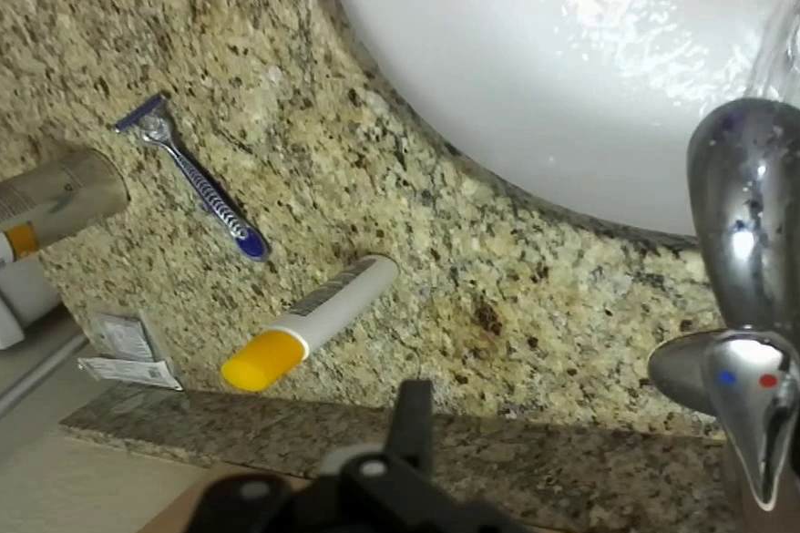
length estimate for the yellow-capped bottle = 11.7 centimeters
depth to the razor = 45.2 centimeters
